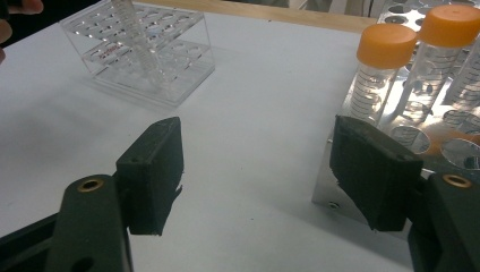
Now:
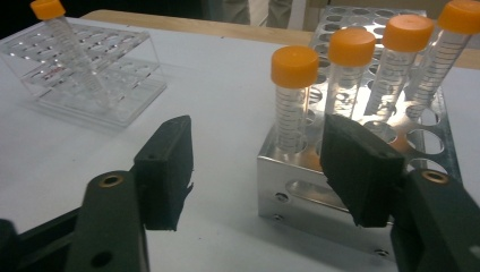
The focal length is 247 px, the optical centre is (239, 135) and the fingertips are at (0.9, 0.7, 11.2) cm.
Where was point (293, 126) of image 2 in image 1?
[371, 111]
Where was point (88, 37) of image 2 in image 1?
[145, 17]
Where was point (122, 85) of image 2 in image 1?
[175, 65]
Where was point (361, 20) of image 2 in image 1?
[434, 2]
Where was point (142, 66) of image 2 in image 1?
[192, 47]
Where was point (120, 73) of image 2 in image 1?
[172, 53]
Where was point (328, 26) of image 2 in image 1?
[391, 9]
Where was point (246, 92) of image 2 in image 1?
[296, 77]
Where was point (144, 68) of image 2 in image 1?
[195, 50]
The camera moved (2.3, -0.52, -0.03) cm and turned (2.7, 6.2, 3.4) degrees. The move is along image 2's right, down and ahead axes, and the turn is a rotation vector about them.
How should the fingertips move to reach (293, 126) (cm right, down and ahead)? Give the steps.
In image 1: (371, 111)
Lens distortion: small
Without the rotation = (371, 111) rotated by (-2.7, -6.2, -3.4) degrees = (337, 117)
Parallax in x = 337 − 293 = 44 px
Pixels from centre = 337 − 239 = 98 px
Depth = (focal length × move right − pixels from centre × move ahead) ÷ parallax = (247 × 2.3 − 98 × (-0.03)) ÷ 44 = (568.1 − (-2.94)) ÷ 44 = 571.04 ÷ 44 = 13.0 cm
Right of the camera = (x − centre x) × depth ÷ focal length = (293 − 239) × 13.0 ÷ 247 = 2.8 cm
Down from the camera = (y − centre y) × depth ÷ focal length = (126 − 135) × 13.0 ÷ 247 = -0.5 cm
Offset = (right, down, depth) − fingertips = (2.8, -0.5, 13.0) − (0.9, 0.7, 11.2) = (1.9, -1.2, 1.8) cm
Would the fingertips close on that exact spot? no
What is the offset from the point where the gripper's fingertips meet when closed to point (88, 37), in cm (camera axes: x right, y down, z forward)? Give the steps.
In image 1: (145, 17)
Lens distortion: small
Without the rotation = (145, 17) rotated by (-2.7, -6.2, -3.4) degrees = (109, 32)
Parallax in x = 109 − 88 = 21 px
Pixels from centre = 109 − 239 = -130 px
Depth = (focal length × move right − pixels from centre × move ahead) ÷ parallax = (247 × 2.3 − (-130) × (-0.03)) ÷ 21 = (568.1 − 3.9) ÷ 21 = 564.2 ÷ 21 = 26.9 cm
Right of the camera ≈ -16.6 cm
Down from the camera ≈ -10.8 cm
Offset = (right, down, depth) − fingertips = (-16.6, -10.8, 26.9) − (0.9, 0.7, 11.2) = (-17.5, -11.5, 15.7) cm
Would the fingertips close on that exact spot? no
